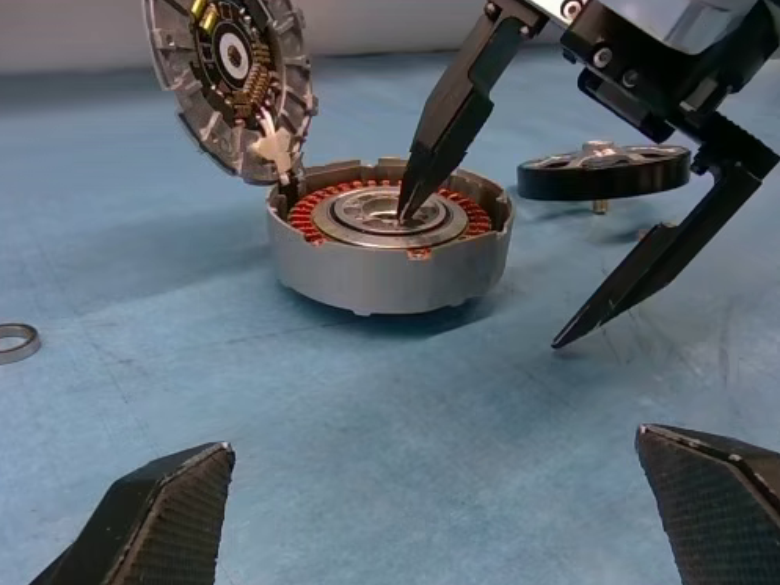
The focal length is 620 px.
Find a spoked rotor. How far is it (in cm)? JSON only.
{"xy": [608, 170], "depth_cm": 28.5}
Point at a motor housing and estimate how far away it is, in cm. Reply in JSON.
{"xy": [390, 243], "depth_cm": 21.1}
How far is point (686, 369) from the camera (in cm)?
21.4
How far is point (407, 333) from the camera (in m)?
0.221
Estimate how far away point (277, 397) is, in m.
0.188
